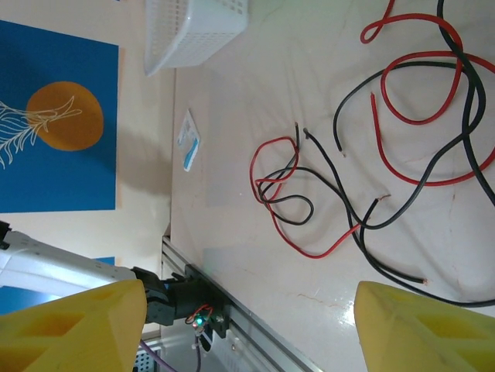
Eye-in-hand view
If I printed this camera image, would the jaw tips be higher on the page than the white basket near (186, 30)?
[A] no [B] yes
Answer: [A] no
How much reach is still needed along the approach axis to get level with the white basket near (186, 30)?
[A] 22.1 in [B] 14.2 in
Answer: [B] 14.2 in
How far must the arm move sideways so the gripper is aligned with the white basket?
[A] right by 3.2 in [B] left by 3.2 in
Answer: [B] left by 3.2 in
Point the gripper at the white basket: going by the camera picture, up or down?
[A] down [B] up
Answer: [B] up
